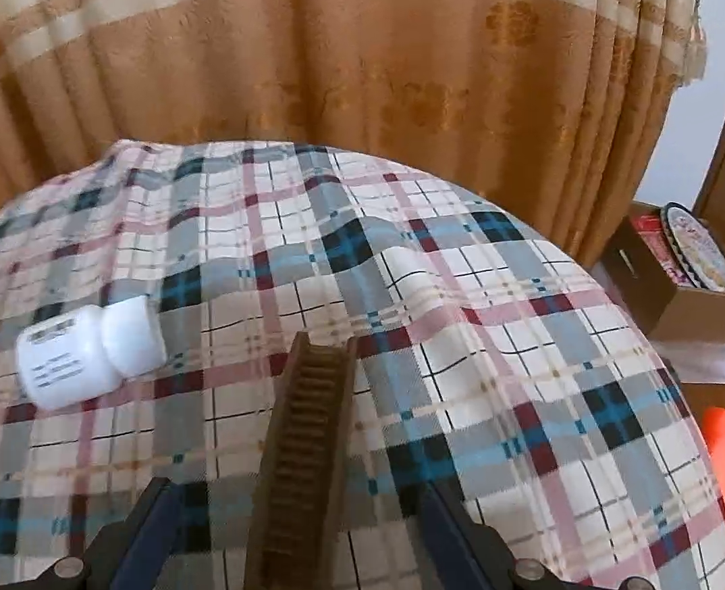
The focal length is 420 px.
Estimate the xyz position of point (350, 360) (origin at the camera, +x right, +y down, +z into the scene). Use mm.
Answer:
(-4, 22, 142)

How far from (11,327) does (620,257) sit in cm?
92.1

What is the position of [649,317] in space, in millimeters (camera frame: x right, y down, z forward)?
(545, 12, 648)

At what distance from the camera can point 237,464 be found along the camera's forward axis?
0.407 feet

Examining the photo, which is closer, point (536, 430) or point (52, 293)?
point (536, 430)

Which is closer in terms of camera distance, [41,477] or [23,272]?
[41,477]

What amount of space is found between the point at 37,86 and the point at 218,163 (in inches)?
12.34

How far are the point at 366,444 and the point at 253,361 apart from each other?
5.5 centimetres

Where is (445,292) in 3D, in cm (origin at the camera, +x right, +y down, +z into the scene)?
(3.4, -0.2, 16.6)

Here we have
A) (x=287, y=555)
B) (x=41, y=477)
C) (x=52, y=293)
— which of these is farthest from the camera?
(x=52, y=293)

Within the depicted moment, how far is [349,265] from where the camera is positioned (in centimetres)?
18.6

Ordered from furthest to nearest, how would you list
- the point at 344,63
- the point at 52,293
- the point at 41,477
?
1. the point at 344,63
2. the point at 52,293
3. the point at 41,477

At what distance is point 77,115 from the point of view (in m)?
0.361

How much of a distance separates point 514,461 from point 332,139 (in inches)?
17.23

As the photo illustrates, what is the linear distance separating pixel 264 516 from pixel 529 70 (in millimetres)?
636

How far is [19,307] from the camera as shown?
0.173 m

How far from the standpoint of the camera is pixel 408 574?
10.0cm

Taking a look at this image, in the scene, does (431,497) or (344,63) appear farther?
(344,63)

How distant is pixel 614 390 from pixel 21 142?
1.935ft

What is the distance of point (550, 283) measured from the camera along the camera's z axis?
0.581 ft

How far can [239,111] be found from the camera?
401mm

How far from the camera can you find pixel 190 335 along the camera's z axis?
16.3cm

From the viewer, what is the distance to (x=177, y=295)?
17.8cm
